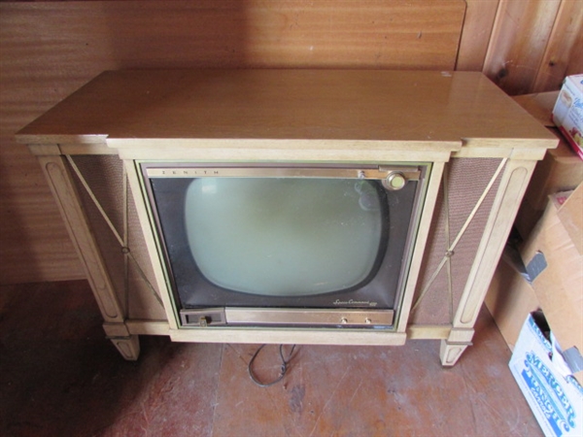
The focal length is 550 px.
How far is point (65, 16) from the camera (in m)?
1.395
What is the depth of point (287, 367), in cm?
152.2
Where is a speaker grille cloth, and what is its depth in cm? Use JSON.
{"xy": [467, 246], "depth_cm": 126.3}
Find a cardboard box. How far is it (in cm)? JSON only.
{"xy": [510, 299], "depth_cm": 154.4}
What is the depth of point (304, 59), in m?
1.477
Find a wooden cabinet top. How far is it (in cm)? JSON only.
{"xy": [289, 109], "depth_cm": 120.2}
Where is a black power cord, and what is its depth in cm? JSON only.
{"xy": [281, 368], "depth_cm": 151.9}
